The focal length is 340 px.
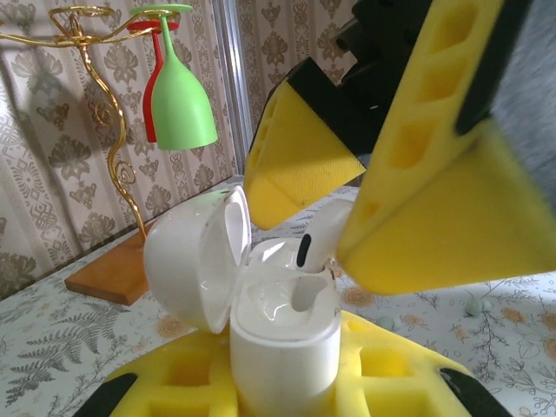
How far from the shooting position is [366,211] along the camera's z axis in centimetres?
6.8

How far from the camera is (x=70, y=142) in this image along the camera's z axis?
0.546 m

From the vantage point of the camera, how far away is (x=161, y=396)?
2.20 inches

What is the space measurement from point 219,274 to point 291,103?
10.3cm

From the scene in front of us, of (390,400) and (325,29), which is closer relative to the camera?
(390,400)

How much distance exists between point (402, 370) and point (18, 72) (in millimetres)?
614

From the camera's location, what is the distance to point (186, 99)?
43.0cm

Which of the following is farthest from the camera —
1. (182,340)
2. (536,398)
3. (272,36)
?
(272,36)

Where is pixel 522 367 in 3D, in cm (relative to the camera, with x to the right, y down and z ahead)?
(21.7, 14.3, 30.1)

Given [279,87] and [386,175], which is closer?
[386,175]

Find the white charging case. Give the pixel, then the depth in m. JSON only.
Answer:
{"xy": [282, 339], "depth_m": 0.053}

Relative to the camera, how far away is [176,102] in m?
0.427

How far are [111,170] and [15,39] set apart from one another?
209 mm

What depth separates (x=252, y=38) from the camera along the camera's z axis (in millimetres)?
786

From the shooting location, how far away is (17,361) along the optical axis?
1.200 ft

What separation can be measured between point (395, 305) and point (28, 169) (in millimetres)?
548

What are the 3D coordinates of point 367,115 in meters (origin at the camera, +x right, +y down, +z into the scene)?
(0.041, -0.045, 0.162)

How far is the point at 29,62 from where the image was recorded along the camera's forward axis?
0.486 metres
